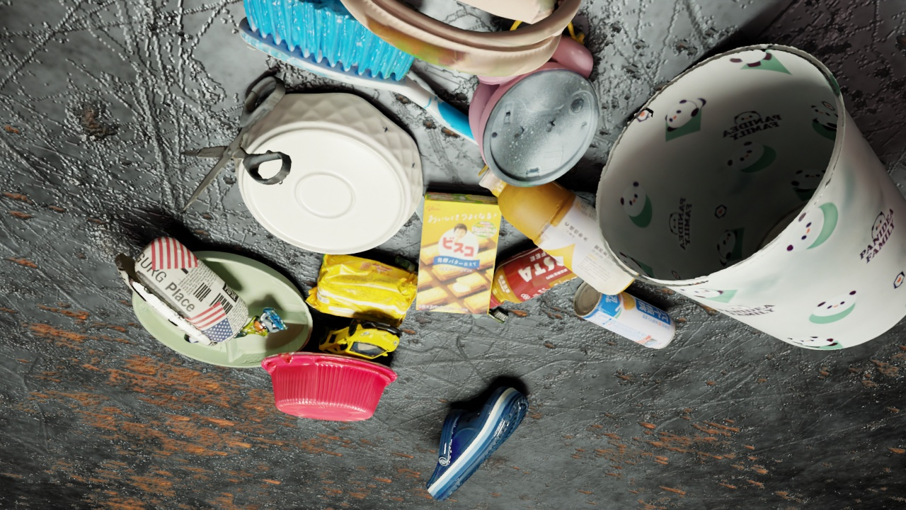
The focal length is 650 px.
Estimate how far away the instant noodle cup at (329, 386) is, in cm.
91.1
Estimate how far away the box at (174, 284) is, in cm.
78.1
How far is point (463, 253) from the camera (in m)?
0.733
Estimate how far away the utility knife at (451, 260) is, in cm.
79.6
